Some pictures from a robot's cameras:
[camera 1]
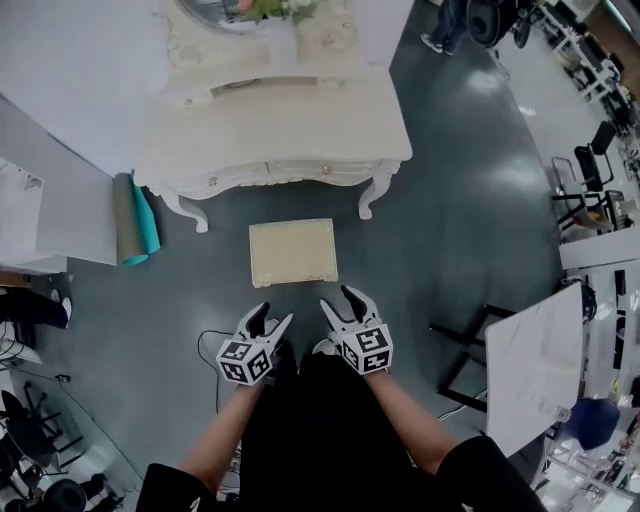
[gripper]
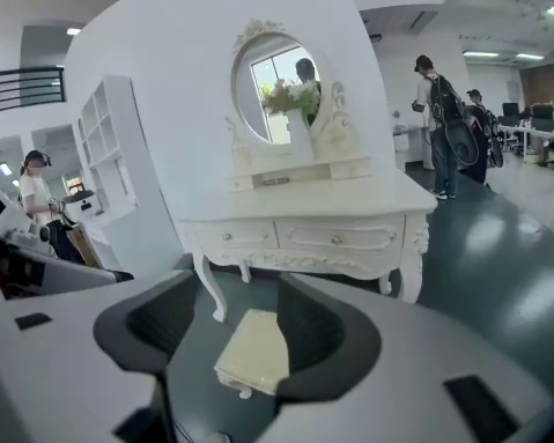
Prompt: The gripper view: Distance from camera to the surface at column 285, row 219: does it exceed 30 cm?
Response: Yes.

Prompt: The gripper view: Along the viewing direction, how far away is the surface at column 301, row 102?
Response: 61.6 cm.

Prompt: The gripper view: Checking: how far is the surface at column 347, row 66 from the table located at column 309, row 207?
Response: Estimated: 65.1 cm.

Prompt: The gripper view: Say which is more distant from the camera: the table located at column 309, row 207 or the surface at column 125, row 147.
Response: The surface at column 125, row 147 lies farther out.

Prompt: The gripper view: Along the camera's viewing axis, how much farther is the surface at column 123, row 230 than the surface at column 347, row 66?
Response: The surface at column 123, row 230 is 43.4 cm farther back.

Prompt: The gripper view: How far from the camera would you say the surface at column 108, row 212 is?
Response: The surface at column 108, row 212 sits about 117.8 cm away.

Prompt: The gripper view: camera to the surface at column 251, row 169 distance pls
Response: It's 93.3 cm away.

